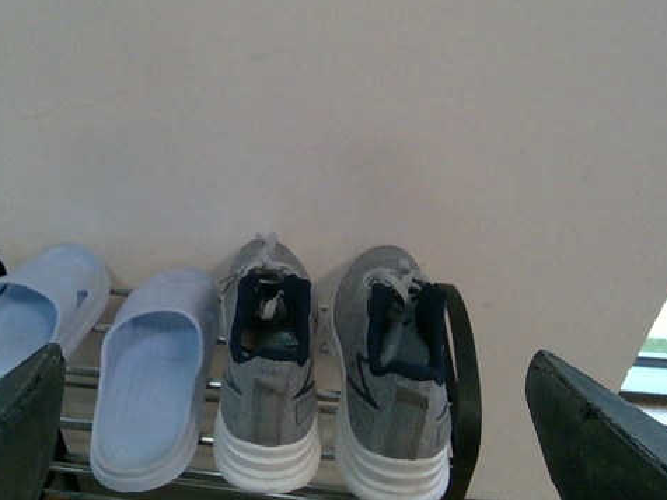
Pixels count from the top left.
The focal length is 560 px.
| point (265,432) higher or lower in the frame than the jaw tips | Lower |
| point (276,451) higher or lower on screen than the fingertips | Lower |
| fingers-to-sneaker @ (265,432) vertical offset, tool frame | Down 27.3 cm |
